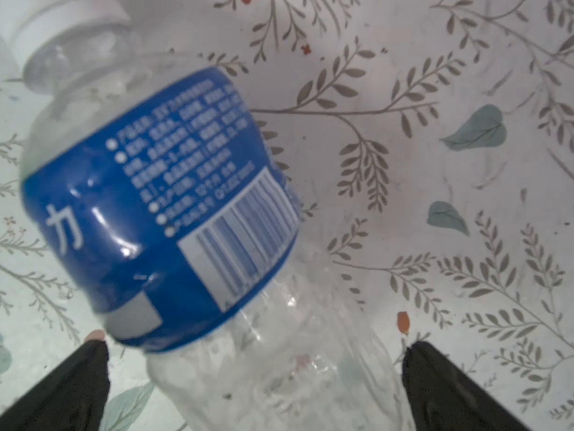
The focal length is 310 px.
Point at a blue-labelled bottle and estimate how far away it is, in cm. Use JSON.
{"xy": [160, 202], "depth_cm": 6.3}
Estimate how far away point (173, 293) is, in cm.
6.5
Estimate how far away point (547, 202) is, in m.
0.150
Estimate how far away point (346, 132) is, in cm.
13.4
